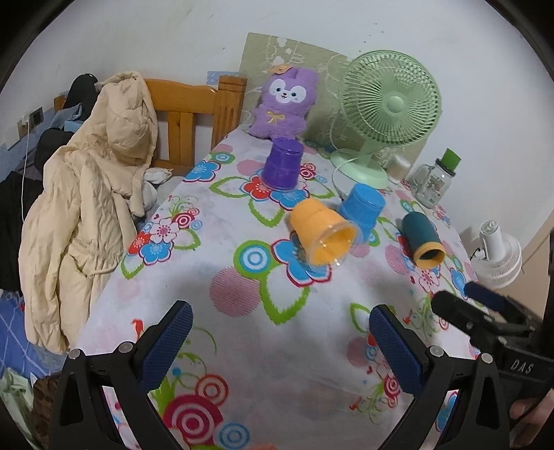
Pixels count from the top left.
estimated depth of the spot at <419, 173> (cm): 51.1
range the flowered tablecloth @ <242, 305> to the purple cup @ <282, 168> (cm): 22.4
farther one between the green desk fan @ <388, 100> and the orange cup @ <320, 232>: green desk fan
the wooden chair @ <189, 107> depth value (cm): 49.3
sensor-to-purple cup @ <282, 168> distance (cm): 33.3
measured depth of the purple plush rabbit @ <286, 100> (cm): 42.7
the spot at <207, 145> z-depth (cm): 61.6
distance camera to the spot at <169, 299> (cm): 19.7
